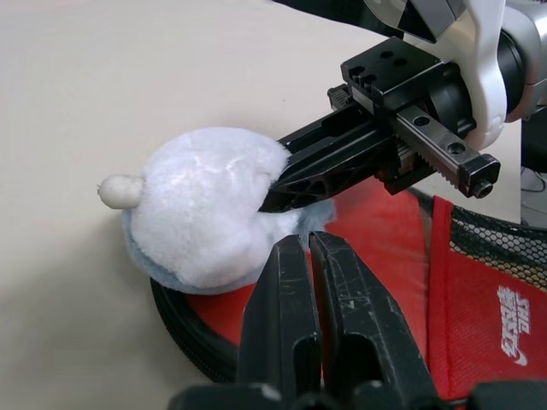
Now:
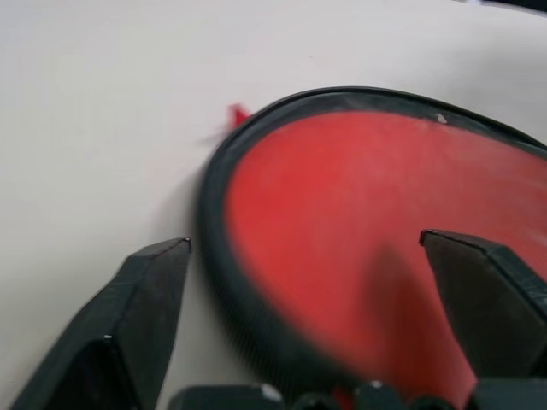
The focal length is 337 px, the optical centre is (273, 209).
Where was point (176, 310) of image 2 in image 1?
on the gripper
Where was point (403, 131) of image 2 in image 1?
hidden
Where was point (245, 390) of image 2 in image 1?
on the gripper
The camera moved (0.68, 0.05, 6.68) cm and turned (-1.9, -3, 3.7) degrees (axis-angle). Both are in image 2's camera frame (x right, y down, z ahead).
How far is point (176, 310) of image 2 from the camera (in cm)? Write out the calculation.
Same point in image 1: it moves with the camera, so can't triangulate
Estimated depth ≈ 9.1 cm
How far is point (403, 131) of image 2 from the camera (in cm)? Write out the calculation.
Same point in image 1: hidden, so can't triangulate
Estimated depth ≈ 18.2 cm
